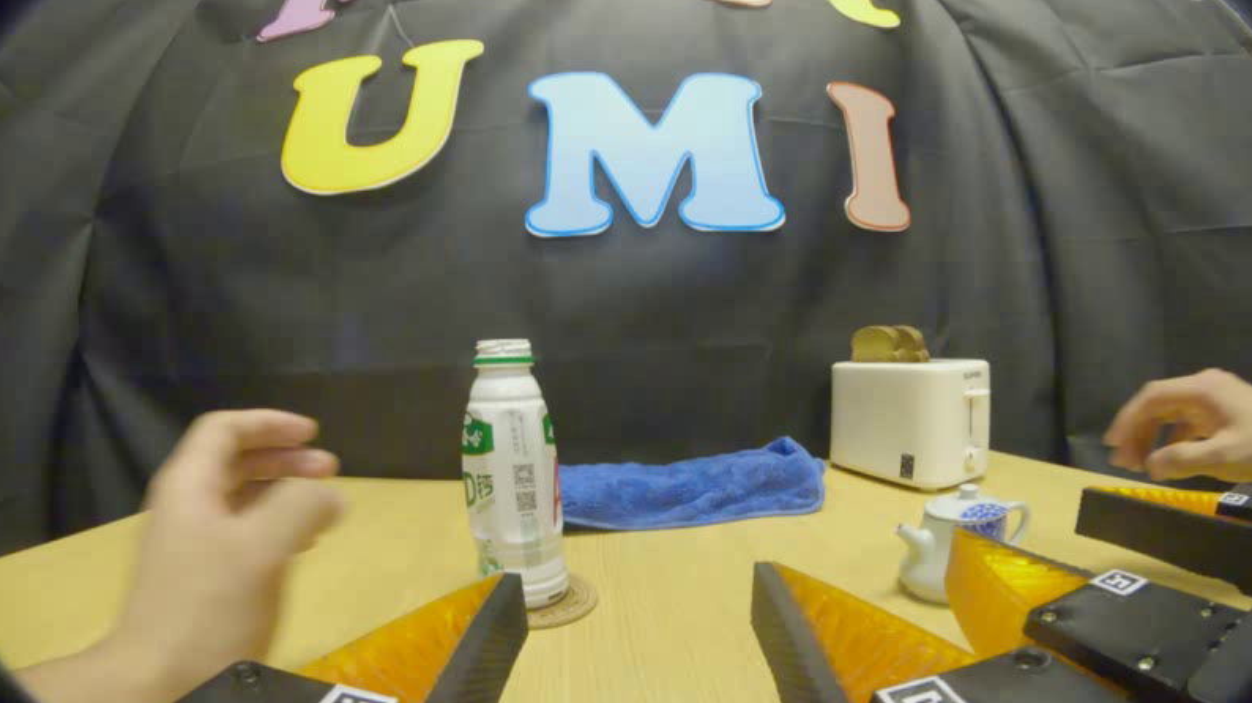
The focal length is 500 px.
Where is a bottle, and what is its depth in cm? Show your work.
Position in the image: (505, 434)
Edge pixels: (464, 478), (557, 469)
Apparent span = √((557 − 464)² + (478 − 469)²) = 93 px
Actual span ≈ 6.4 cm
Depth = focal length × actual span / apparent span = 500 × 6.4 / 93 = 34.4 cm
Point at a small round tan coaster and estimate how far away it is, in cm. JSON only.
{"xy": [576, 604], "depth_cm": 33.1}
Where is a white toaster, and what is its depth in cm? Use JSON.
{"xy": [912, 407], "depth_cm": 53.5}
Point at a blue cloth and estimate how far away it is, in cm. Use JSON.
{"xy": [765, 481], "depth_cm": 55.7}
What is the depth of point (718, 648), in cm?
26.6
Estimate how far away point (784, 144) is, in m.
0.747
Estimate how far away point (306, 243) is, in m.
0.675
